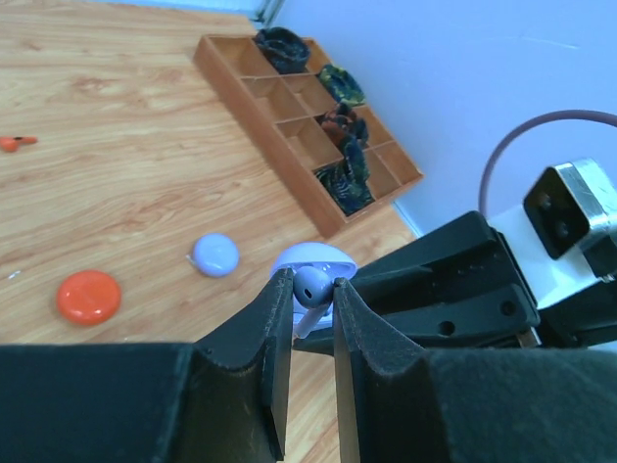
Determine the distance from the spot at pixel (260,337) to the spot at pixel (431,115). (Unit: centimetres) Answer in JSON.
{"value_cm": 67.3}
what is distance of the spot at pixel (605,94) to the camera
(Unit: centimetres) Answer in JSON.
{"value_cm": 51.6}
I'd like the distance from the camera to the spot at pixel (69,60). (Unit: centimetres) Answer in JSON.
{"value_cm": 46.7}
How far does the spot at pixel (431,115) lie from the point of view of this shot in centimetres? Answer in JSON.
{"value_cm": 67.4}
Okay, the spot at pixel (597,134) versus the spot at pixel (260,337): which one's closer to the camera? Answer in JSON.
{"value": "spot at pixel (260,337)"}
